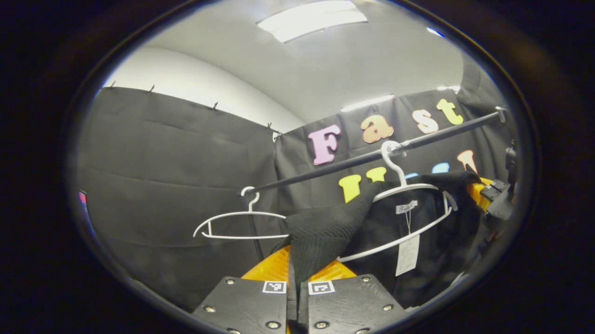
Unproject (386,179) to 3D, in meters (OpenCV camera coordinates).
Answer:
(0.559, 0.078, 0.815)

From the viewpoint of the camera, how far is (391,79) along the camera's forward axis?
1680mm

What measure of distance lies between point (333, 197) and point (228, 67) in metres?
2.734

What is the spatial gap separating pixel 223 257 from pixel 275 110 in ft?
8.440

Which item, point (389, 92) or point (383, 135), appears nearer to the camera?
point (383, 135)

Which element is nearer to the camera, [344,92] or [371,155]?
[371,155]

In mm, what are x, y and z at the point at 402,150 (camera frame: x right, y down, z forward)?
(194, -38, 225)

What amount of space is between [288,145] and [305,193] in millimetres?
576

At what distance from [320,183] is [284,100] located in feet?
7.681

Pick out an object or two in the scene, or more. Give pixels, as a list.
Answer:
- paper tag [407,255]
- black knit garment [325,229]
- empty white hanger [241,225]

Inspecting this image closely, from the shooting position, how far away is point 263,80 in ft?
7.054

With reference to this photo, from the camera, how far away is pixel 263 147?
54.37 inches

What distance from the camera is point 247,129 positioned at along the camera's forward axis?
1330 millimetres

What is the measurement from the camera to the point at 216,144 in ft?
3.294

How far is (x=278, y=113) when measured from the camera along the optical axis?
8.203ft

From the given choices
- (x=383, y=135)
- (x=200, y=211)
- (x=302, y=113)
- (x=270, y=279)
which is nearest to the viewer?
(x=270, y=279)

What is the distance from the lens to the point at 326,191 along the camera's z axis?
101.8 centimetres

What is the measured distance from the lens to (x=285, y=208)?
1118 mm
